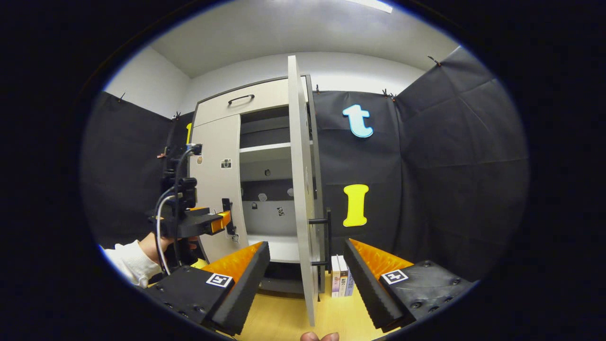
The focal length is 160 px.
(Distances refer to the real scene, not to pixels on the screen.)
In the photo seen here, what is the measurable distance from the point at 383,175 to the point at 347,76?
0.94m

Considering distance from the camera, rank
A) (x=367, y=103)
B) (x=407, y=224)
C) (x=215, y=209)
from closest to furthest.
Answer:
(x=215, y=209) → (x=407, y=224) → (x=367, y=103)

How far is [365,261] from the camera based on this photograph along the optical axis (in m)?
0.09

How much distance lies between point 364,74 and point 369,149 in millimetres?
861

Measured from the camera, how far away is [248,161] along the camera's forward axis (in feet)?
2.22

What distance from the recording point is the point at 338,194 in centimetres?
79.2

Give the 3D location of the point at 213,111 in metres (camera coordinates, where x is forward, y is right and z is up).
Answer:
(0.470, -0.353, 0.278)

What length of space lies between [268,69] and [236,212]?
1370mm

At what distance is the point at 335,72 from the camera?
98.6 centimetres

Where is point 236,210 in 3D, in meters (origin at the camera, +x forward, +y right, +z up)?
(0.430, -0.211, -0.129)

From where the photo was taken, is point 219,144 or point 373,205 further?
point 373,205

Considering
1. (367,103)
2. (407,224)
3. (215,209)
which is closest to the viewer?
(215,209)

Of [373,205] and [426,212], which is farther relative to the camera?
[373,205]

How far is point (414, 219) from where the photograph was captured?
652mm

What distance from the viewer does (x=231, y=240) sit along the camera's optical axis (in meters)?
0.43

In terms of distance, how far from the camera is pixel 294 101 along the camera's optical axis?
19.9 cm

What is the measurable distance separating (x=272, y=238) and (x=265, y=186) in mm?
296

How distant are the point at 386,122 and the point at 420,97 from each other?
1.045 ft

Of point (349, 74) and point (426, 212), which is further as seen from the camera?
point (349, 74)

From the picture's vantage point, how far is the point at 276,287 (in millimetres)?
479

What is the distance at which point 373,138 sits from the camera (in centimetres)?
80.8

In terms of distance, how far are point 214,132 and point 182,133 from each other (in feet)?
2.42

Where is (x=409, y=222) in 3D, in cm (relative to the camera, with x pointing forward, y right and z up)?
(67.9, 60.7, -31.5)
